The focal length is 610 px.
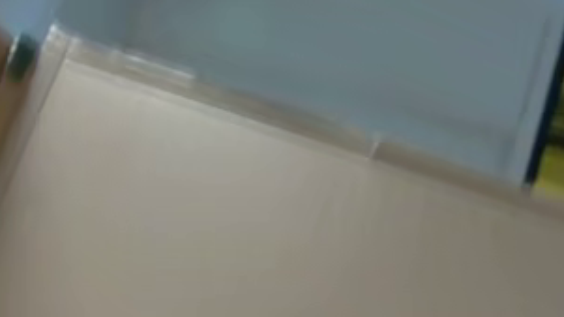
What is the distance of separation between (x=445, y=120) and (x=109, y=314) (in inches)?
87.55

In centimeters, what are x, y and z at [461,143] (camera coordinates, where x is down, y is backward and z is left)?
(-6.2, -273.2, -80.2)

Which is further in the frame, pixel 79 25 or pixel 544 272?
pixel 79 25

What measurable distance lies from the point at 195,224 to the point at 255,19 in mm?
2345

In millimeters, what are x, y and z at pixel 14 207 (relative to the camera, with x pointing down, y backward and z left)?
(70, -856, 380)

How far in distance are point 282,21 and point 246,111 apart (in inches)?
87.77

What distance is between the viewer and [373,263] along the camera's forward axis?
79.1 cm

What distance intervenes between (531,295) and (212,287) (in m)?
0.411

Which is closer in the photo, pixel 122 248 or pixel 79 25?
pixel 122 248

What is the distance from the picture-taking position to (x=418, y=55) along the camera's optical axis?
2.876 m

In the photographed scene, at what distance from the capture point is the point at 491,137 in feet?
8.937

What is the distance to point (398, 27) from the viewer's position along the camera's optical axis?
2927 mm

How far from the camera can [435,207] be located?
0.806 meters

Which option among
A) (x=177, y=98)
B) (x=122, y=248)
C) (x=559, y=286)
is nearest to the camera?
(x=559, y=286)

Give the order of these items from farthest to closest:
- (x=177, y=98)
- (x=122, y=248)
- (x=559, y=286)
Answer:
(x=177, y=98) > (x=122, y=248) > (x=559, y=286)

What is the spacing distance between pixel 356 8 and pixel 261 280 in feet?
7.811

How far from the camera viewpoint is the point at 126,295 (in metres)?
0.806

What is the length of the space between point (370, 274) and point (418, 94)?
2.143 meters

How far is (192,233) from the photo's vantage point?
82.3cm

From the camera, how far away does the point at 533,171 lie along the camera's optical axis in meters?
2.642

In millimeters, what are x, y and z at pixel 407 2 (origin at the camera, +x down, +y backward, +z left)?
(-729, -2954, -594)

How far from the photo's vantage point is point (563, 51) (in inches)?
109.33

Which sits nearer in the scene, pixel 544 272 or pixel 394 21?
pixel 544 272
